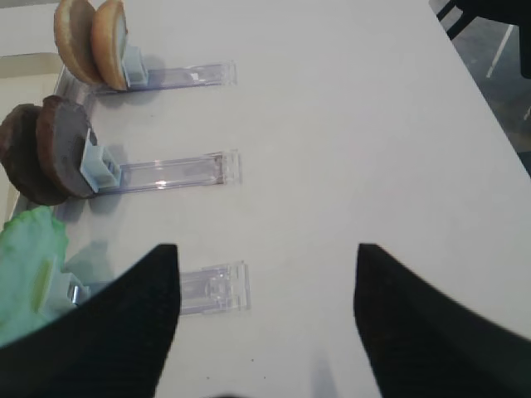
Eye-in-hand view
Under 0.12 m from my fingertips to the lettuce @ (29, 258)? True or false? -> False
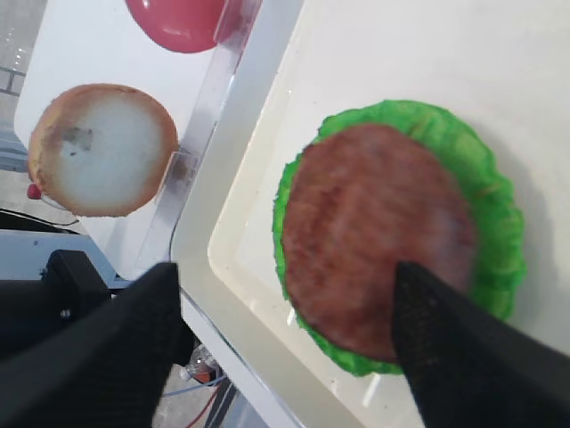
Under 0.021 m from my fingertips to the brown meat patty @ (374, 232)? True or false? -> False
